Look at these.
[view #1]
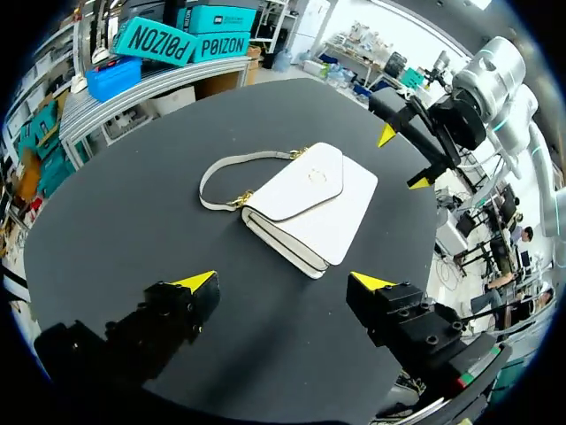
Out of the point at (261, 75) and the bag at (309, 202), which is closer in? bag at (309, 202)
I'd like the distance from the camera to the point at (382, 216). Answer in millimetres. 335
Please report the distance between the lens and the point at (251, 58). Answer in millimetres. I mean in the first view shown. 819
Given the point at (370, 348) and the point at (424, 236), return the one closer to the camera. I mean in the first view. point at (370, 348)
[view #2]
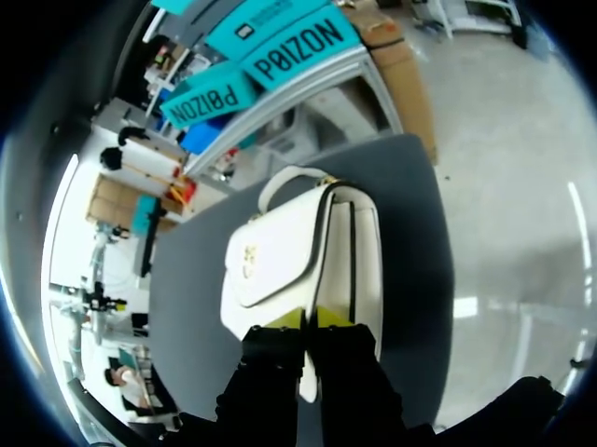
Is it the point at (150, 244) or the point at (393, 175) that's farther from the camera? point at (150, 244)
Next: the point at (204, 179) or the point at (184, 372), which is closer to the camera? point at (184, 372)
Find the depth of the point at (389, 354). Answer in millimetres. 150
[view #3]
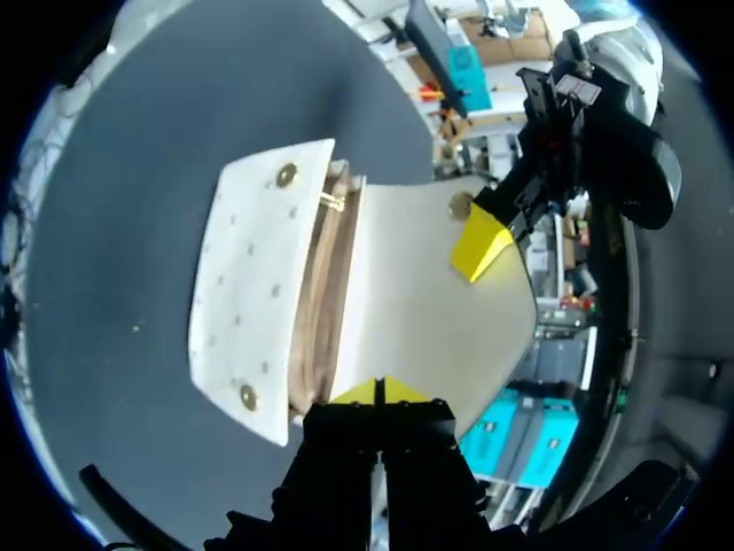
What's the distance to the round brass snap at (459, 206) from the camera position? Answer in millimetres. 149
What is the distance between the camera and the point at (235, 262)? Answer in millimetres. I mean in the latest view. 164
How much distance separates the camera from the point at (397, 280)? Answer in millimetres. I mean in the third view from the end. 267
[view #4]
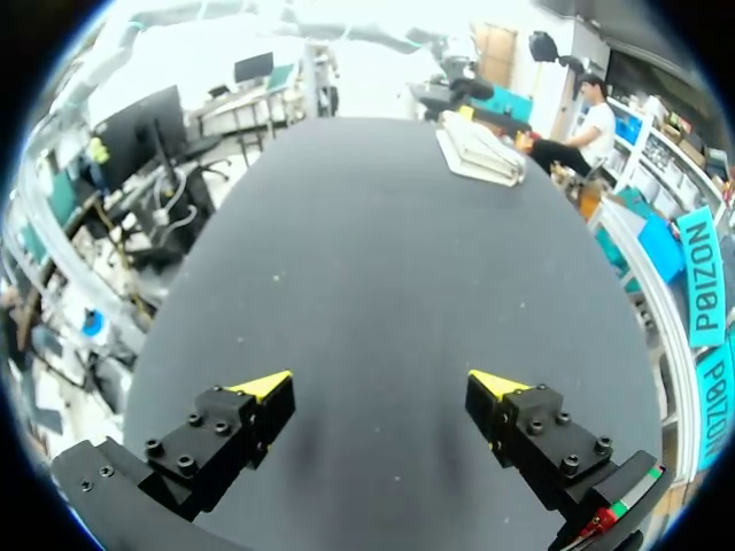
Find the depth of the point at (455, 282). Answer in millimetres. 246
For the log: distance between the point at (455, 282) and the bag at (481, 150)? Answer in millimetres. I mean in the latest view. 313
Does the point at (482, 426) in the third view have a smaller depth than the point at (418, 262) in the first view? No
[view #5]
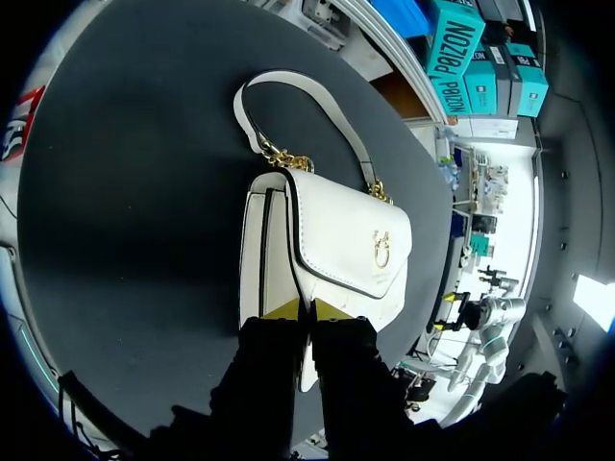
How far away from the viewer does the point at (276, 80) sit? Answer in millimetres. 138
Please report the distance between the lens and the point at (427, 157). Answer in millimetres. 431
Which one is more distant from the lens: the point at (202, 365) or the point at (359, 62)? point at (359, 62)
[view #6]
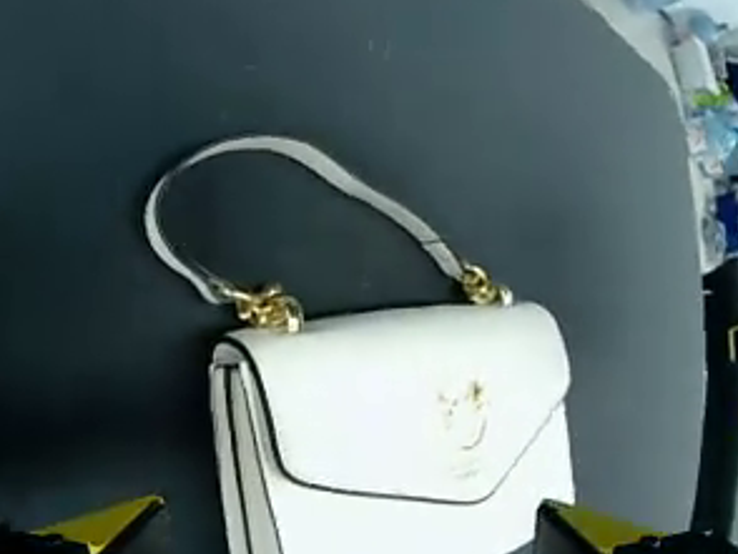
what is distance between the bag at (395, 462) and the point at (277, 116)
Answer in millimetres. 174
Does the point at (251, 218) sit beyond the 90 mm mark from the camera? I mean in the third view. Yes
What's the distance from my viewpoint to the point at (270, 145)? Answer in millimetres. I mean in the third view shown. 238
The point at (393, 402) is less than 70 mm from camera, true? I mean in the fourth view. No
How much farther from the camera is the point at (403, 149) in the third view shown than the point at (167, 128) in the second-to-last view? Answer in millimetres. 400
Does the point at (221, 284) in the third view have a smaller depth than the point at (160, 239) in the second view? Yes
